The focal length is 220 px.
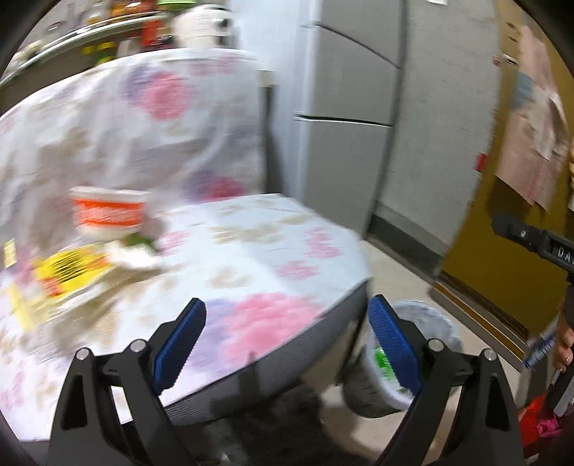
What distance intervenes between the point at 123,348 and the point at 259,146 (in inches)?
17.99

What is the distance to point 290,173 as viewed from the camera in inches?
24.72

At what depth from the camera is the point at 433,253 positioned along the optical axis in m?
0.91

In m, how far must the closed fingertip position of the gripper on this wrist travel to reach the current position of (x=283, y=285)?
0.13

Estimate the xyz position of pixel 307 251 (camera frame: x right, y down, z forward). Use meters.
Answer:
(0.028, 0.012, 0.304)

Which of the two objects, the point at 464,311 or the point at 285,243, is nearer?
the point at 285,243

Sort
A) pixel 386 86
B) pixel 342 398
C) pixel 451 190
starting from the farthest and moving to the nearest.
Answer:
pixel 451 190 → pixel 386 86 → pixel 342 398

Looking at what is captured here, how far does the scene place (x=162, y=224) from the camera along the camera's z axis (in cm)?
36.9

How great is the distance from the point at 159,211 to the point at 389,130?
0.88m

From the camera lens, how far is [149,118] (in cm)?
30.6

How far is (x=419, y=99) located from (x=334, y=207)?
0.64 m

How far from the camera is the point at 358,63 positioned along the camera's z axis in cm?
47.5

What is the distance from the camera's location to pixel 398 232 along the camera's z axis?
3.372 feet

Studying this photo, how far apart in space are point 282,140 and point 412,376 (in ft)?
2.12

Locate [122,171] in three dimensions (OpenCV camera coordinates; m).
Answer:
(-0.308, -0.132, 0.315)

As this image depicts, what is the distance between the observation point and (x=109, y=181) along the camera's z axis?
0.30 m

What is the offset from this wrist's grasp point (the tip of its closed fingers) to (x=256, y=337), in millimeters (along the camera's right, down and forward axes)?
(-29, 57, 69)

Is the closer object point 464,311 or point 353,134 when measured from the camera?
point 353,134

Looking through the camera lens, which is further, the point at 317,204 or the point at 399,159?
the point at 399,159

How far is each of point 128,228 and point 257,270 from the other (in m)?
0.21

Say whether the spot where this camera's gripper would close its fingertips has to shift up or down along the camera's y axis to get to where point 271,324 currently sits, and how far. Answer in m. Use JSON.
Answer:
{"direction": "down", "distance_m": 0.048}

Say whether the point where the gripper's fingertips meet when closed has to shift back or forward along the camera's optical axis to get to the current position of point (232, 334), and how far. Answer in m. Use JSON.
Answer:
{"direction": "forward", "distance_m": 0.069}

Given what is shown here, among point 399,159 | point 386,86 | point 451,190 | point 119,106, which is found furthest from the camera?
point 399,159

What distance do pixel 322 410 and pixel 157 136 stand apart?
776 mm

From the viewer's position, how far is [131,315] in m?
0.20

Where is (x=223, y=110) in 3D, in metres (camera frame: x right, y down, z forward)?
(-0.129, -0.270, 0.382)

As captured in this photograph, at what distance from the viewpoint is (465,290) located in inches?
31.42
